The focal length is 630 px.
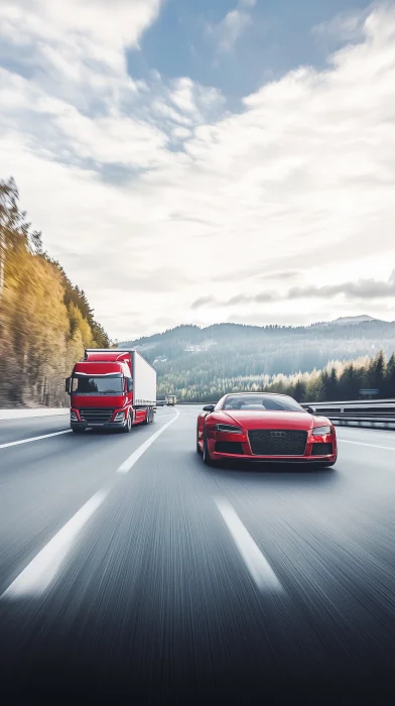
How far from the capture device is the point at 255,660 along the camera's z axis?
289 cm

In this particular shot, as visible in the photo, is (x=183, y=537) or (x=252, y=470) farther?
(x=252, y=470)

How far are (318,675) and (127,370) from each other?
20761mm

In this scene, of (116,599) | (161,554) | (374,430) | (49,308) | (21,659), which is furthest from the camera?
(49,308)

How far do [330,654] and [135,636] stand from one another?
0.96 metres

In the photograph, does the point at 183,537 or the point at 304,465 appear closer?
the point at 183,537

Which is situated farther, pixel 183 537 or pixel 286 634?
pixel 183 537

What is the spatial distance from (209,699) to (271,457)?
279 inches

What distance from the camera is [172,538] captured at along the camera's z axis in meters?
5.47

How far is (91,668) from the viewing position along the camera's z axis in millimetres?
2787

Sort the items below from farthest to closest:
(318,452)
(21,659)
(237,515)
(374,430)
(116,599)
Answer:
(374,430) → (318,452) → (237,515) → (116,599) → (21,659)

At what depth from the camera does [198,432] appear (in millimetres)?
12750

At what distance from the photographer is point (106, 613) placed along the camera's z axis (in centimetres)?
351

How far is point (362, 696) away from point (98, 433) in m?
20.2

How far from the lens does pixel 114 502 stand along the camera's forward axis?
287 inches

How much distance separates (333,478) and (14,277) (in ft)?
166

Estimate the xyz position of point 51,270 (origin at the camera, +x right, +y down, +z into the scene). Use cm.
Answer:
(-1704, -961, 7325)

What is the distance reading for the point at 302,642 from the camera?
3.11 meters

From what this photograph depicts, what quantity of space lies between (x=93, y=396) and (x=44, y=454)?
25.7ft

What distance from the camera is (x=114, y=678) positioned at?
269 centimetres

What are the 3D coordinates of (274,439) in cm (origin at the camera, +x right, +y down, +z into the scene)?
(118, 131, 955)

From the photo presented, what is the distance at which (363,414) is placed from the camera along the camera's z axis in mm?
29031

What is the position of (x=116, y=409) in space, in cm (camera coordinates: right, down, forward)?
(-274, 192, 2111)
